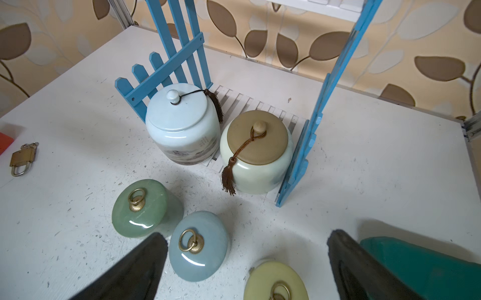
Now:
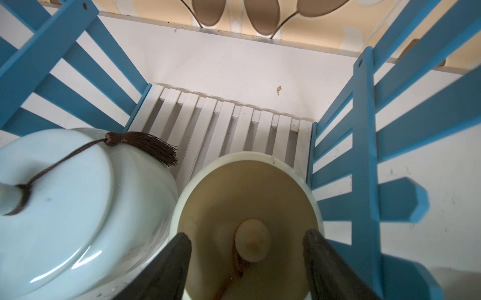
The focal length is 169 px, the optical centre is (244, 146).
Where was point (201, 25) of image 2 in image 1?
[247, 56]
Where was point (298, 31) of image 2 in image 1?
[309, 68]
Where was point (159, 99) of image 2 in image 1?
[216, 91]
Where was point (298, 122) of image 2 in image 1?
[297, 118]
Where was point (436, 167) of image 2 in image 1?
[388, 164]
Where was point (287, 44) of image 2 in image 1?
[301, 75]
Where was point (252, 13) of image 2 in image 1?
[280, 53]
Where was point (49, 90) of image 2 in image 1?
[177, 71]
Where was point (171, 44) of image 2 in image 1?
[227, 64]
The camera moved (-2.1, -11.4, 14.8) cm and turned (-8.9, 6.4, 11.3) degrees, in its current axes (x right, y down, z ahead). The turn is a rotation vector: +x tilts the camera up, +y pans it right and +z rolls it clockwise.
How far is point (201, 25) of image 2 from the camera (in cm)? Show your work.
Same point in image 1: (247, 56)
Lens distortion: small, but non-square pixels can throw off triangulation
Depth ≈ 34.4 cm
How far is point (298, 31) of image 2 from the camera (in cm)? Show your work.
Same point in image 1: (309, 68)
Lens distortion: small, but non-square pixels can throw off triangulation
Depth ≈ 32.6 cm
